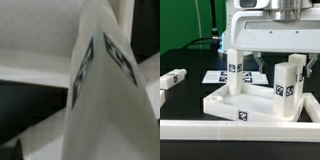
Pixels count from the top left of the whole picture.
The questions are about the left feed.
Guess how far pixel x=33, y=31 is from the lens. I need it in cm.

Roughly 18.8cm.

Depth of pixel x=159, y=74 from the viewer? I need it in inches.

Roughly 6.8in.

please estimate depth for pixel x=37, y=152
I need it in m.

Roughly 0.185m.

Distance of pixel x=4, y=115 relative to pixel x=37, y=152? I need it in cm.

Roughly 5.0cm.

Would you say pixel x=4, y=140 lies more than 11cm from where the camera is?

Yes.

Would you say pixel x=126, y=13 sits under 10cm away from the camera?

No.

